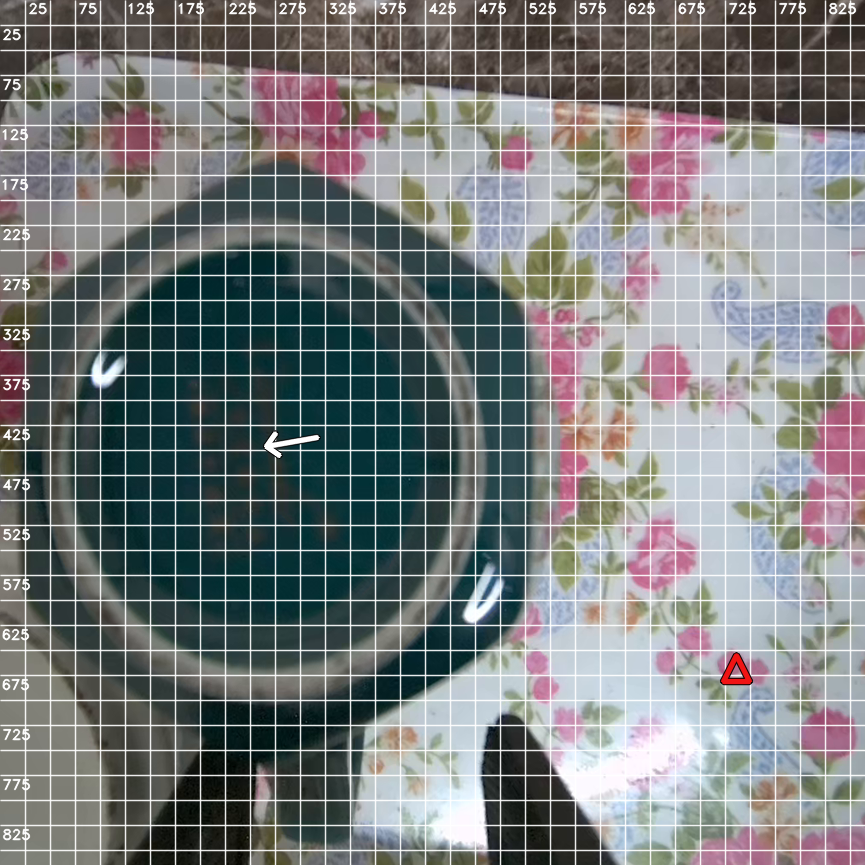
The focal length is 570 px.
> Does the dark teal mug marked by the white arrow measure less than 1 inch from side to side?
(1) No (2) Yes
1
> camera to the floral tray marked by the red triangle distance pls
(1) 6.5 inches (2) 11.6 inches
1
